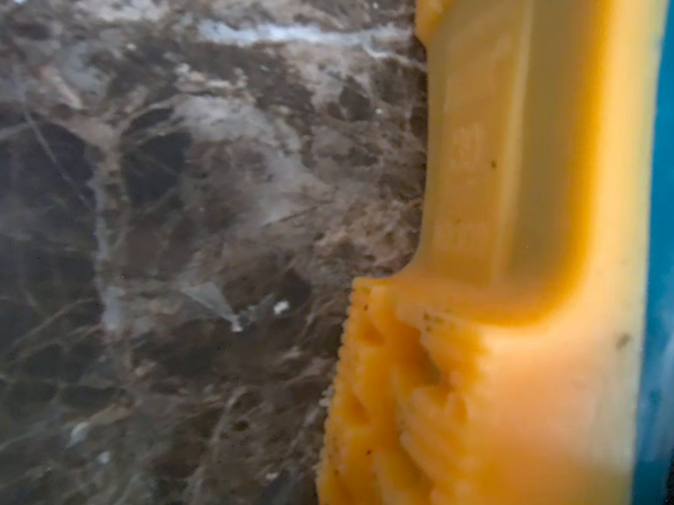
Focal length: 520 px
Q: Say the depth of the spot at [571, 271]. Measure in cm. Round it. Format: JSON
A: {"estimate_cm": 7}
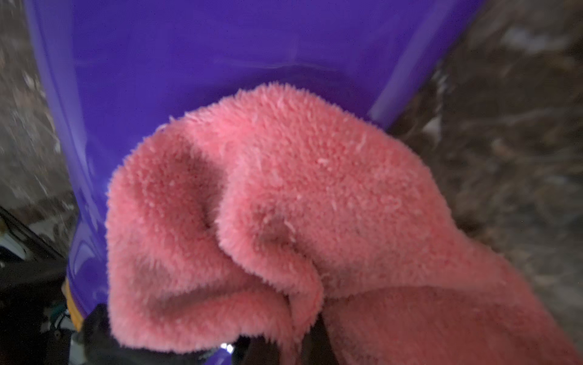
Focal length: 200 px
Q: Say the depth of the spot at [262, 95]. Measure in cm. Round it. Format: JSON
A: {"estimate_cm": 6}
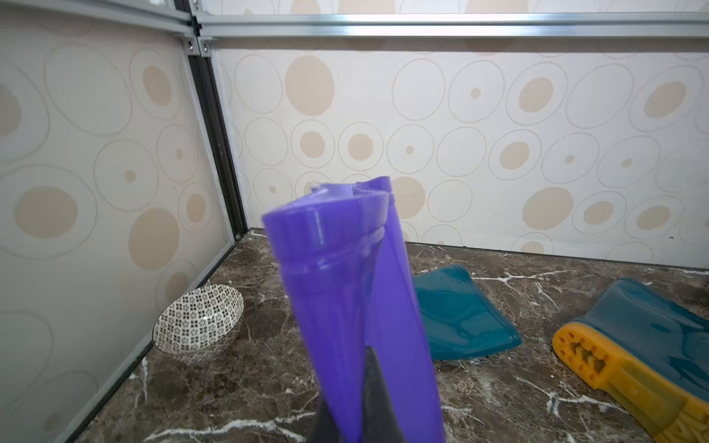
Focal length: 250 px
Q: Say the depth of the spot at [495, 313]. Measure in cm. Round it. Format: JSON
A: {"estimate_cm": 42}
